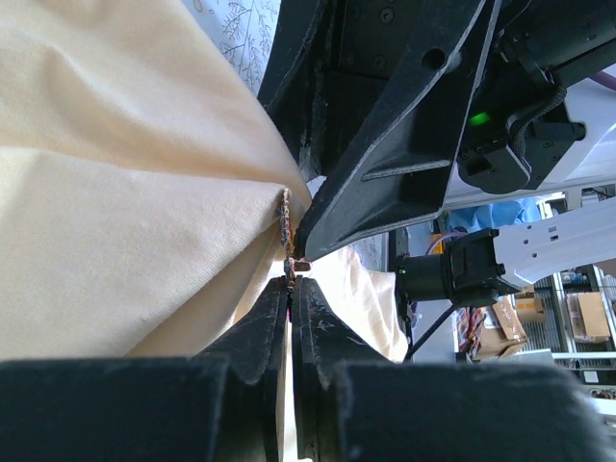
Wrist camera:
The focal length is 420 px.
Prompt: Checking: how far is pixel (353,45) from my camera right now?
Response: Close to 17.7cm.

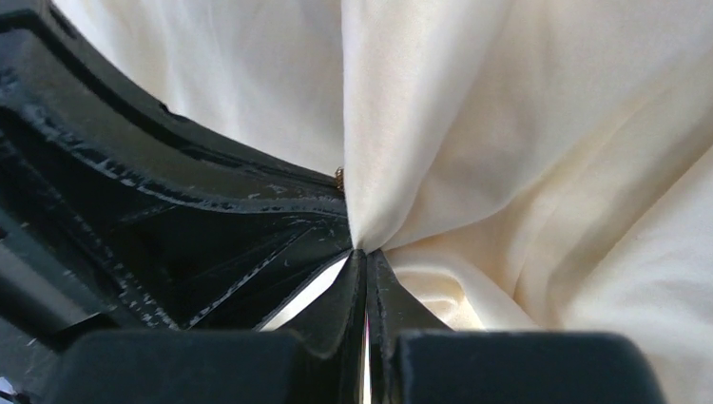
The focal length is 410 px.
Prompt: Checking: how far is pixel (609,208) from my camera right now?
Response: Close to 13.0cm.

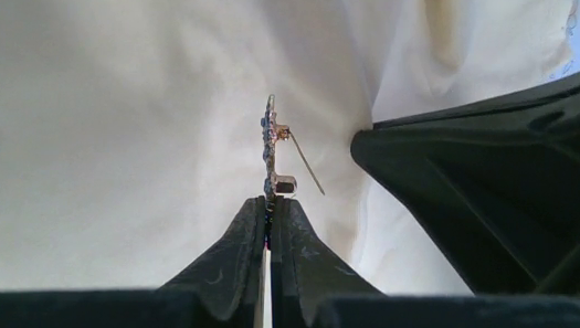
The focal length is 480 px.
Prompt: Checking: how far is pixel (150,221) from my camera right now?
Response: Close to 18.6cm.

